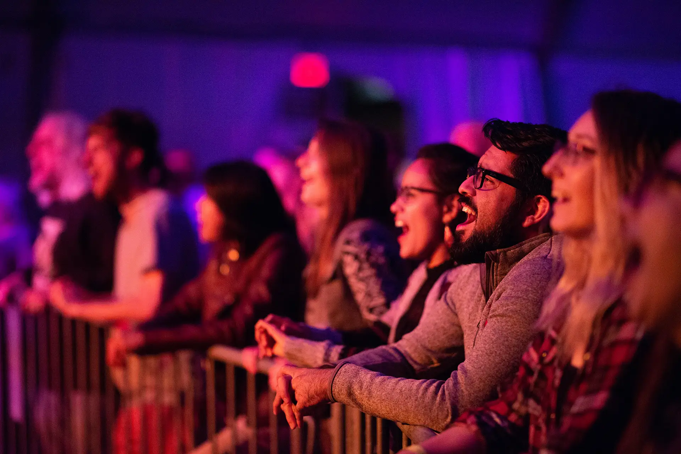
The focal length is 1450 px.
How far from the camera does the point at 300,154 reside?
11820 millimetres

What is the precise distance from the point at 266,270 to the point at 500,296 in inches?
124

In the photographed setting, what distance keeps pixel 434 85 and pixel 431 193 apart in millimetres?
13374

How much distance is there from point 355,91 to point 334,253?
1312cm

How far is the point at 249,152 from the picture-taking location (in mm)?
18562

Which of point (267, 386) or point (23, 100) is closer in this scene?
point (267, 386)

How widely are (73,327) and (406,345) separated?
5.03 meters

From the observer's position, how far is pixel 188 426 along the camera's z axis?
788 cm

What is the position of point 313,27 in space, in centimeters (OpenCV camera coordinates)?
(-34, -249, 1806)

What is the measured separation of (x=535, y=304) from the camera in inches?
167

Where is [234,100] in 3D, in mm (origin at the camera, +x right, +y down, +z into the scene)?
(-1350, -1613, 18547)

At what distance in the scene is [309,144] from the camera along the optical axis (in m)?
7.79

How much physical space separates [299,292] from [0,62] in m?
10.0

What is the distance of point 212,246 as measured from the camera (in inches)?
396

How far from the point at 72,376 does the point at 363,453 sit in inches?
196

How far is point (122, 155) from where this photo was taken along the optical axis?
30.6 feet

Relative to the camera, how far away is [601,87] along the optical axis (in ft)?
13.1

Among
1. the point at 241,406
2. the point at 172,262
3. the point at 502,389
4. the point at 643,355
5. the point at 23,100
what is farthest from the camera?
the point at 23,100

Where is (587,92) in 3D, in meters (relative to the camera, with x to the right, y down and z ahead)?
(3.11, -1.70, 18.25)

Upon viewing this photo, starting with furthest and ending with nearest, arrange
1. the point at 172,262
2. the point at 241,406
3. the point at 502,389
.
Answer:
the point at 172,262 > the point at 241,406 > the point at 502,389

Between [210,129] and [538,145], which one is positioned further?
[210,129]

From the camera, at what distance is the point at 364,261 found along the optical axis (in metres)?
6.58

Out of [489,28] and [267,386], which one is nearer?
[267,386]
